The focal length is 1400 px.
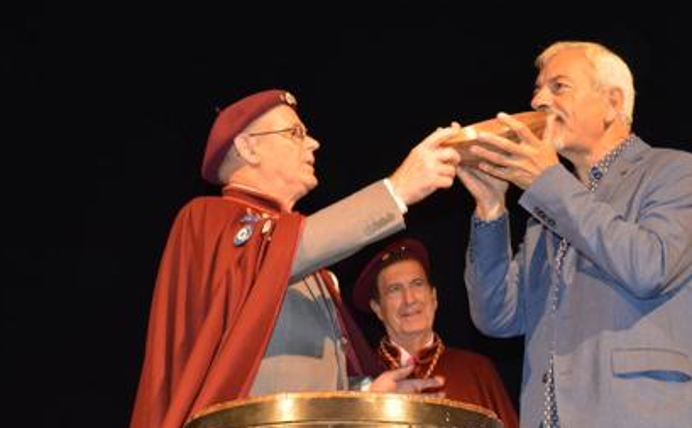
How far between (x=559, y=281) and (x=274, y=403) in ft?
3.09

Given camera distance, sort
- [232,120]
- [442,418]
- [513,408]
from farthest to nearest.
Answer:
[513,408] → [232,120] → [442,418]

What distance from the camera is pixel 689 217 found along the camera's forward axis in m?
2.76

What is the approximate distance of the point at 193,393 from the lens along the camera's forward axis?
289cm

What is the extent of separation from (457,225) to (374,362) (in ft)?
8.85

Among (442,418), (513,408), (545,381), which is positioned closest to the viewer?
(442,418)

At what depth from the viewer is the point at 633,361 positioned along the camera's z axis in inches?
104

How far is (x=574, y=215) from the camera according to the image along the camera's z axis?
2.70 m

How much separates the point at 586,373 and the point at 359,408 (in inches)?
28.5

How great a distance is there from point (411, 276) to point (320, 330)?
202 centimetres

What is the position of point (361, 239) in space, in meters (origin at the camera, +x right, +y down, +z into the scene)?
(0.03, 0.05, 2.94)

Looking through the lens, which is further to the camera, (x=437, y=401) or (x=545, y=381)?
(x=545, y=381)

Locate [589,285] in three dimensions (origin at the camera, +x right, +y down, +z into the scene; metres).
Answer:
(0.49, 0.14, 2.81)

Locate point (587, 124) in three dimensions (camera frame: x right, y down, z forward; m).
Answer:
(0.53, -0.20, 3.05)

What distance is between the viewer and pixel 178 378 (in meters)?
3.00

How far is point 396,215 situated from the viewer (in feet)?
9.67

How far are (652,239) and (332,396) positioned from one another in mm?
839

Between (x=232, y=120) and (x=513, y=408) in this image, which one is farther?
(x=513, y=408)

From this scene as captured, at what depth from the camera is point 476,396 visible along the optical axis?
513 centimetres

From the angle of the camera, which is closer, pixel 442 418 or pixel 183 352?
pixel 442 418

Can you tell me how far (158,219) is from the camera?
20.8ft

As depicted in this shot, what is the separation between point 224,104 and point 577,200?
3.82 meters

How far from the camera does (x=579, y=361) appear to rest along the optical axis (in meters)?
2.72
